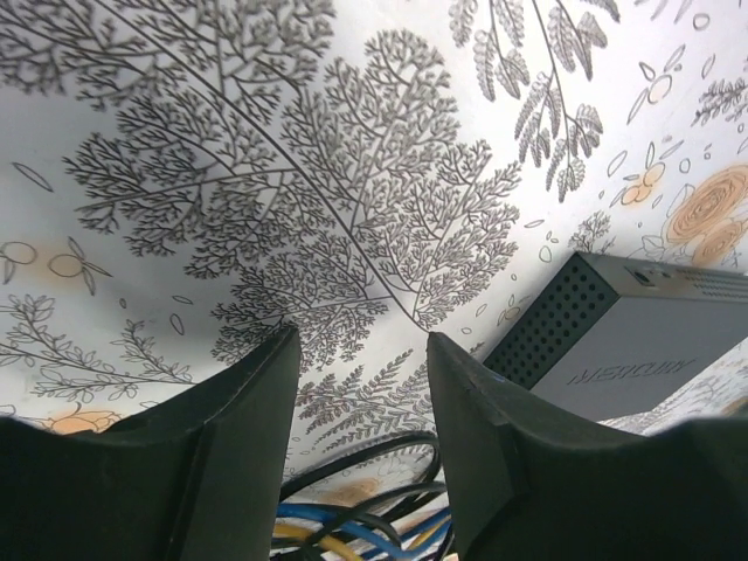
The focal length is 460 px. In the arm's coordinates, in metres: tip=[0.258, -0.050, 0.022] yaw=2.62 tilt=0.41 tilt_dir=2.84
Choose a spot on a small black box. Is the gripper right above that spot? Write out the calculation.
Small black box: pixel (620, 330)
Going straight down, the gripper lands at: (350, 321)
Offset right in the image ~ 0.103 m
Offset up in the image ~ -0.022 m
Image right, in the arm's axes = (cos(yaw), sin(yaw)) = (cos(2.62), sin(2.62)) = (-0.867, 0.498)
Image up, in the arm's axes = (-sin(yaw), cos(yaw)) = (-0.498, -0.867)
Move = offset right * image right + offset up * image up = 0.103 * (-0.867, 0.498) + (-0.022) * (-0.498, -0.867) = (-0.078, 0.070) m
New position = tip + move = (0.258, -0.050) + (-0.078, 0.070) = (0.180, 0.020) m
Distance to move = sqrt((-0.078)**2 + 0.070**2) = 0.105 m
Lined up (within 0.02 m)? 0.105 >= 0.02, so no
